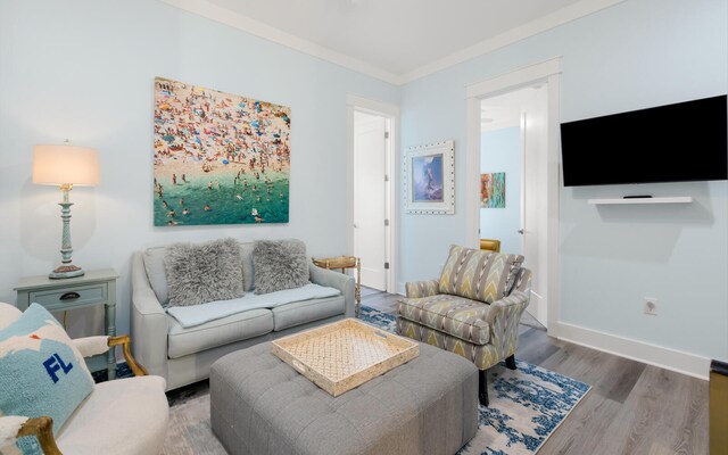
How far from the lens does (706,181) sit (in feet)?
7.77

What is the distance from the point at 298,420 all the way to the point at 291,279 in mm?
1825

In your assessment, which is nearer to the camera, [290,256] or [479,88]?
[290,256]

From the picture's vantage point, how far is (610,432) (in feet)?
6.02

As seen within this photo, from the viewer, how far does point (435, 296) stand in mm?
2801

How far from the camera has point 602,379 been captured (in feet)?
7.91

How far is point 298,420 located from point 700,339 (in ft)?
9.58

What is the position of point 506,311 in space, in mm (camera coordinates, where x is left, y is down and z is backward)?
(-941, 551, -2232)

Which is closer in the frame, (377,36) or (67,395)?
(67,395)

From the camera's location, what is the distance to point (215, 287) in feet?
8.55

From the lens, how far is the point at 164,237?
284 cm

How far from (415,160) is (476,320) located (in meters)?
2.72

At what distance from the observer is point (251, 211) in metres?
3.28

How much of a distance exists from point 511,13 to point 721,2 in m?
1.43

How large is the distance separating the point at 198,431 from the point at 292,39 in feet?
11.6

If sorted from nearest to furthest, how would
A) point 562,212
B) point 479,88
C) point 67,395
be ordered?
point 67,395, point 562,212, point 479,88

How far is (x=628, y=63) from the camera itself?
8.97 ft

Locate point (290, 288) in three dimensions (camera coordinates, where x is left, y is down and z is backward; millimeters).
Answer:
(651, 540, -3004)

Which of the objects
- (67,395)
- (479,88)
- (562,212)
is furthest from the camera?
(479,88)

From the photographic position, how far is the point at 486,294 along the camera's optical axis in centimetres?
257

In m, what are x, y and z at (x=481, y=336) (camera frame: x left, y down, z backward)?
(-0.73, 0.67, -2.09)

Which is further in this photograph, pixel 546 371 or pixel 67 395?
pixel 546 371

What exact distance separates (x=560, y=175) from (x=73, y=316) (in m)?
4.12
